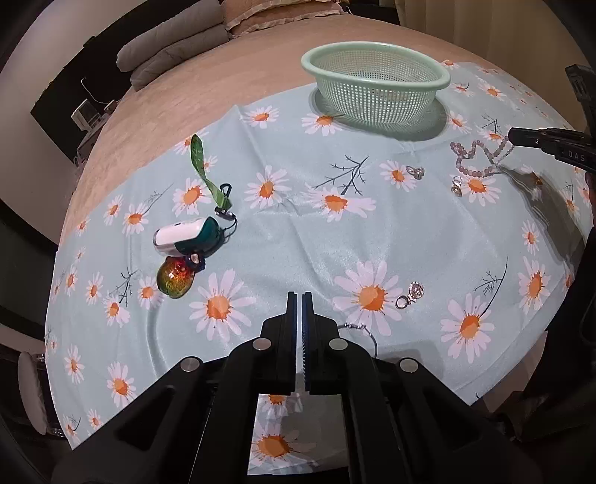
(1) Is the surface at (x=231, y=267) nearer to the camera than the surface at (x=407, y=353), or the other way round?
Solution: surface at (x=407, y=353)
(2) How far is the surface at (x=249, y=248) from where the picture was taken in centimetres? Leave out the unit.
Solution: 21.3
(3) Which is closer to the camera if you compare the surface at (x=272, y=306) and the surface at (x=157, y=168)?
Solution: surface at (x=272, y=306)
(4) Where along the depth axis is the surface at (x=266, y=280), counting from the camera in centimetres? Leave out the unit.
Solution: 19.3
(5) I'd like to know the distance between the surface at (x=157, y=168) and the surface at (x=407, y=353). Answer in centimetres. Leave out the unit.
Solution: 42.0
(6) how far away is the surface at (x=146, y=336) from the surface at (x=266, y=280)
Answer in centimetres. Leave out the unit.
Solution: 14.8
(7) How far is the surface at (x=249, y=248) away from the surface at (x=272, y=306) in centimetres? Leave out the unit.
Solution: 6.1
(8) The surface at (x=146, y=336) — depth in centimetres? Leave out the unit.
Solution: 18.9
